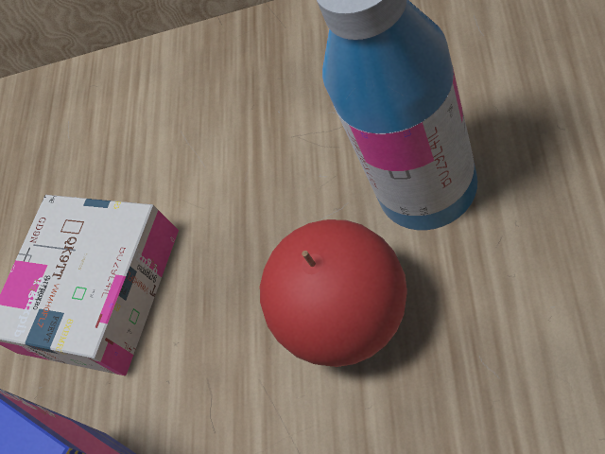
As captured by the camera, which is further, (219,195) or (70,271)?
(219,195)

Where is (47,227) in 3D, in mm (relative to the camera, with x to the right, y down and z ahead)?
(-136, 0, 394)

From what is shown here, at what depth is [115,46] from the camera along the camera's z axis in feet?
1.615

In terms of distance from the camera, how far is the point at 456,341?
1.069 feet

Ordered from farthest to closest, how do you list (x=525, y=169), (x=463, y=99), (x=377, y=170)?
(x=463, y=99)
(x=525, y=169)
(x=377, y=170)

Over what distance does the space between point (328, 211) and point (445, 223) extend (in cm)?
6.1

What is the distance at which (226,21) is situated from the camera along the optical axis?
0.470 meters

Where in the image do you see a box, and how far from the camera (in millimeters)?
(85, 282), 368 millimeters

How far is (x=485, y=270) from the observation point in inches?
13.27

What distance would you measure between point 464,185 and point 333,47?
10.4cm

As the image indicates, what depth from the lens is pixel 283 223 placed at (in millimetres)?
384

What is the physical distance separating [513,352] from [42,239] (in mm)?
245

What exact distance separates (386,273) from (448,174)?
55 millimetres

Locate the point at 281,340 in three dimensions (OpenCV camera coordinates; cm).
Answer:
(-0.9, 4.8, 31.2)

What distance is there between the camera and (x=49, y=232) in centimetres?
39.1

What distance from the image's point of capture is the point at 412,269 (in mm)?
349

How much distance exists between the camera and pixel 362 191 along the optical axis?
378 mm

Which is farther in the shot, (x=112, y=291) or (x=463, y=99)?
(x=463, y=99)
